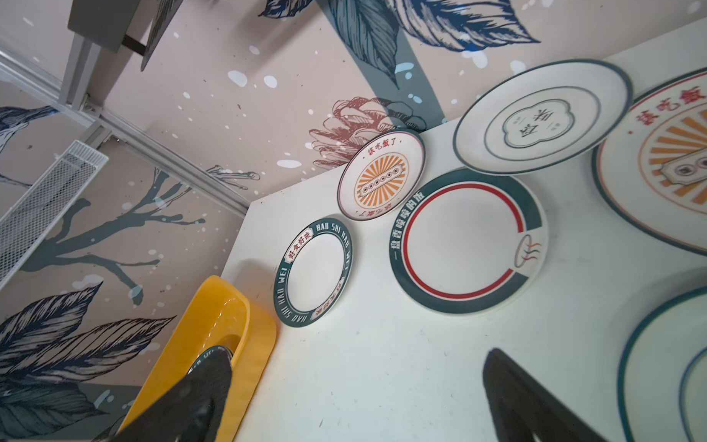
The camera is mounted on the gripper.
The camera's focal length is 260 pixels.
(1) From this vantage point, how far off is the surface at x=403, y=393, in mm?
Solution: It's roughly 280mm from the lens.
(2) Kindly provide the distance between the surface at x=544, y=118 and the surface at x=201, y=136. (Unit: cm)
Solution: roughly 66cm
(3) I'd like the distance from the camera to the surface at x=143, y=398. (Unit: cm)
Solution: The surface at x=143, y=398 sits about 49cm away.
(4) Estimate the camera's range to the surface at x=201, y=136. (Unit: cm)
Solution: 60cm or so.
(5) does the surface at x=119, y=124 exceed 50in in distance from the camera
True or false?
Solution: False
